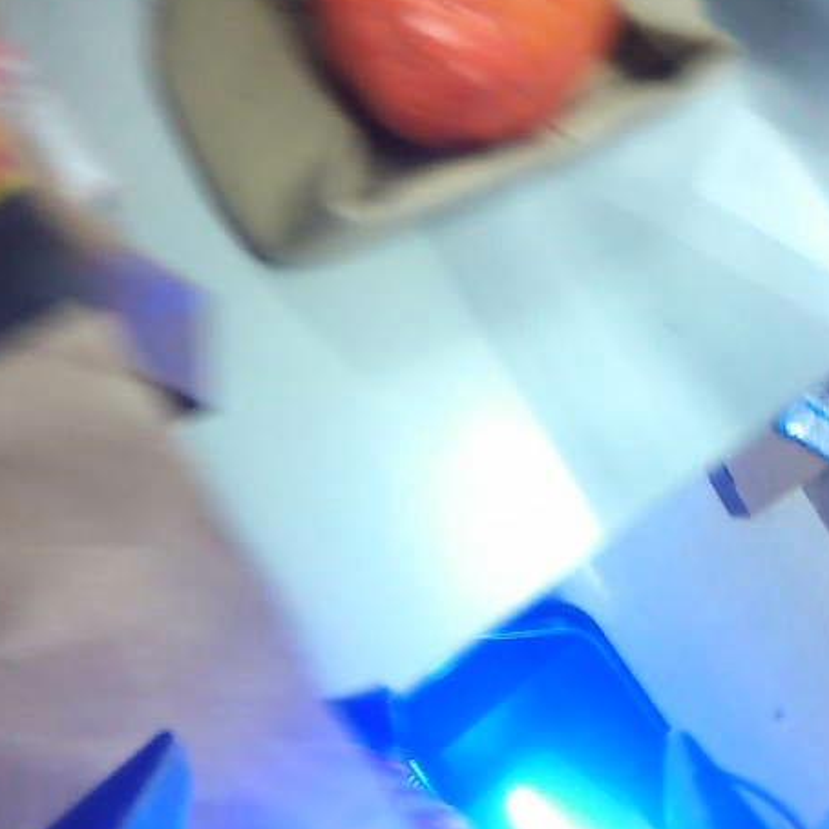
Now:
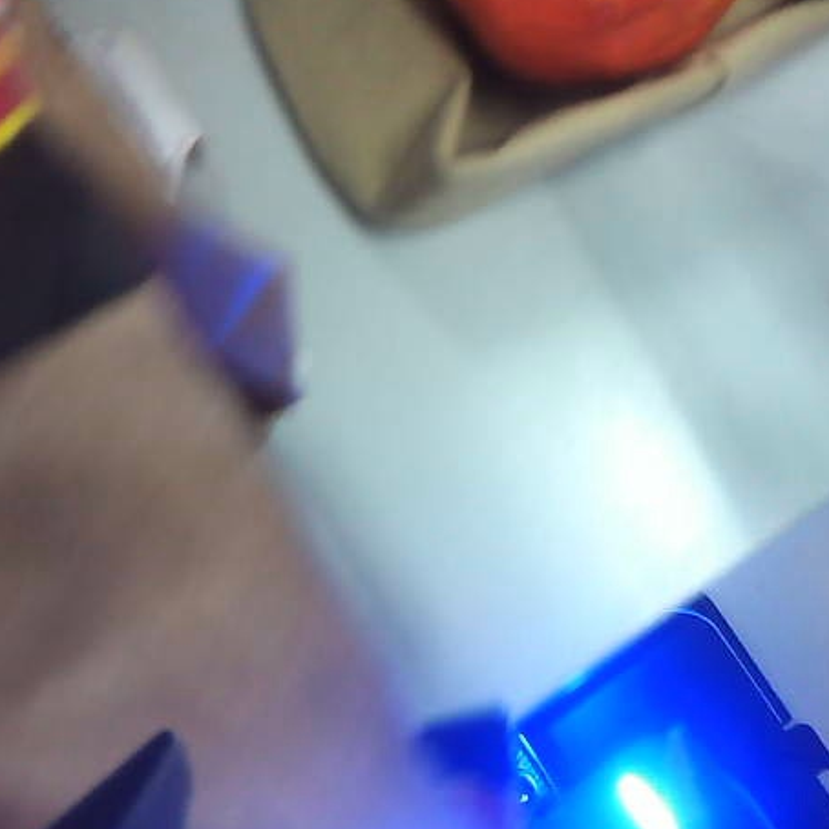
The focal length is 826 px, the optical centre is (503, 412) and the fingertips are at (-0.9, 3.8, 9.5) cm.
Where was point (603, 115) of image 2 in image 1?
[473, 174]
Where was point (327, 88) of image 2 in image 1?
[231, 143]
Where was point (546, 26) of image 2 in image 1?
[426, 101]
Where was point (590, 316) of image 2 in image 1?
[462, 343]
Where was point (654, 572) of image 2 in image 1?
[519, 561]
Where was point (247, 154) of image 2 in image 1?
[156, 198]
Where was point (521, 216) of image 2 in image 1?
[401, 255]
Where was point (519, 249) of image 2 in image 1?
[400, 284]
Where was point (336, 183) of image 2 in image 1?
[239, 225]
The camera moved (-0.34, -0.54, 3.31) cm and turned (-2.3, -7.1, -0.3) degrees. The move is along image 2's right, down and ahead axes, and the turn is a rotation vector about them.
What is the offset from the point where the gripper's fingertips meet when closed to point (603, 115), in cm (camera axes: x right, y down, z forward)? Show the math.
Match in image 1: (473, 174)
Lens distortion: small
Without the rotation = (473, 174) rotated by (2.3, 7.1, 0.3) degrees = (577, 137)
Parallax in x = 577 - 603 = -26 px
Pixels from centre = 577 - 503 = 74 px
Depth = (focal length * move right - pixels from centre * move ahead) / parallax = (826 * (-0.34) - 74 * 3.31) / (-26) = (-280.84 - 244.94) / (-26) = -525.78 / (-26) = 20.2 cm
Right of the camera = (x - centre x) * depth / focal length = (603 - 503) * 20.2 / 826 = 2.4 cm
Down from the camera = (y - centre y) * depth / focal length = (115 - 412) * 20.2 / 826 = -7.3 cm
Offset = (right, down, depth) - fingertips = (2.4, -7.3, 20.2) - (-0.9, 3.8, 9.5) = (3.3, -11.1, 10.7) cm
Between the fingers? no
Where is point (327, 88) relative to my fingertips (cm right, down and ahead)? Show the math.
Match in image 1: (231, 143)
Lens distortion: small
Without the rotation = (231, 143) rotated by (2.3, 7.1, 0.3) degrees = (339, 114)
Parallax in y = 114 - 88 = 26 px
Pixels from centre = 114 - 412 = -298 px
Depth = (focal length * move down - pixels from centre * move ahead) / parallax = (826 * (-0.54) - (-298) * 3.31) / 26 = (-446.04 - (-986.38)) / 26 = 540.34 / 26 = 20.8 cm
Right of the camera = (x - centre x) * depth / focal length = (327 - 503) * 20.8 / 826 = -4.4 cm
Down from the camera = (y - centre y) * depth / focal length = (88 - 412) * 20.8 / 826 = -8.2 cm
Offset = (right, down, depth) - fingertips = (-4.4, -8.2, 20.8) - (-0.9, 3.8, 9.5) = (-3.5, -12.0, 11.3) cm
Between the fingers? no
